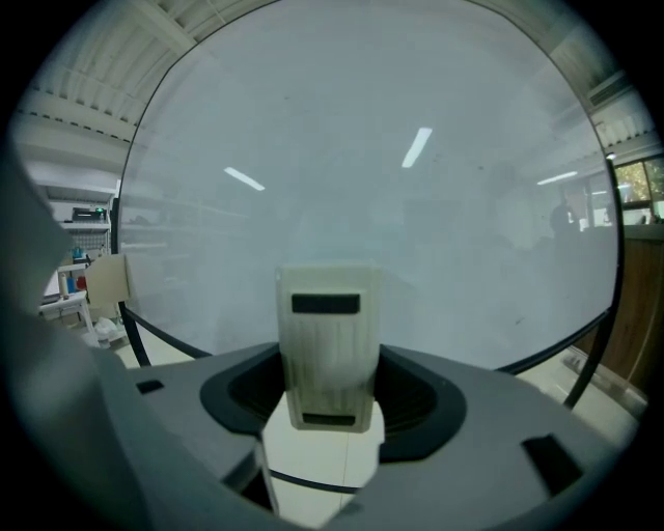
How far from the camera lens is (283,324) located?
0.246 feet

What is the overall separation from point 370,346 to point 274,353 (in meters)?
0.051

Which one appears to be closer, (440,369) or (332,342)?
(440,369)

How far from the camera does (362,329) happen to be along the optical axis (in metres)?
0.072

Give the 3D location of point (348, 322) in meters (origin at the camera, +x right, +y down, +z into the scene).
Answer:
(0.009, 0.029, 0.072)

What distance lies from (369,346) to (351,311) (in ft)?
0.074

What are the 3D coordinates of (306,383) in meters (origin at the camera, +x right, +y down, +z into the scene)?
(-0.012, 0.066, 0.073)

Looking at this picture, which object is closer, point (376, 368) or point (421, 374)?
point (421, 374)

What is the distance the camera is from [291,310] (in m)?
0.074

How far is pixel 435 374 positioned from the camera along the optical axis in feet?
0.154

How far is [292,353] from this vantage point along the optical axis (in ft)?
0.243

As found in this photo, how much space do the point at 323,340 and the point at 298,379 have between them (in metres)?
0.029

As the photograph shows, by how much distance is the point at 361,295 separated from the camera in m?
0.074

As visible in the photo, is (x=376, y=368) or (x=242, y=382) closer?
(x=242, y=382)

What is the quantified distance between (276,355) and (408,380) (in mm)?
67

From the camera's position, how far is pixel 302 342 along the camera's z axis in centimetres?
7.4

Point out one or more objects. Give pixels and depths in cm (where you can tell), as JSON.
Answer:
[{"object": "whiteboard", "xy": [372, 175]}, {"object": "cream eraser", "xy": [326, 341], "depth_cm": 7.3}]

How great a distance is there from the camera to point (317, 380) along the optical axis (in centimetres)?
7.3
